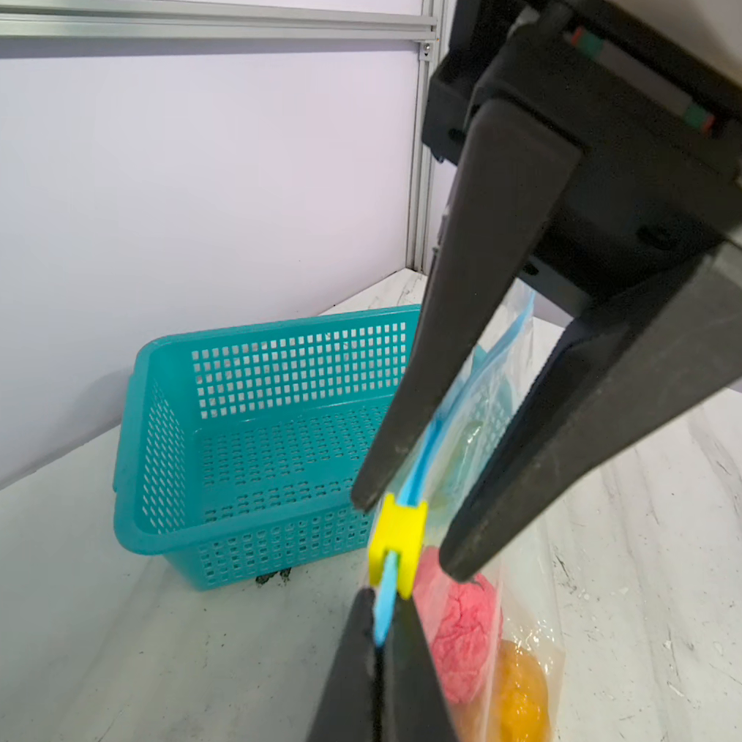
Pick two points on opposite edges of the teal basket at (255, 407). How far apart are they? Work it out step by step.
Physical size: about 24.6 cm
Edge pixels: (254, 325), (287, 567)
Size in pixels = sqrt((287 - 254)^2 + (567 - 325)^2) = 244 px
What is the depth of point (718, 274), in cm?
8.6
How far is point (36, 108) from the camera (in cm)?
43.6
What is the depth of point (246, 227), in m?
0.660
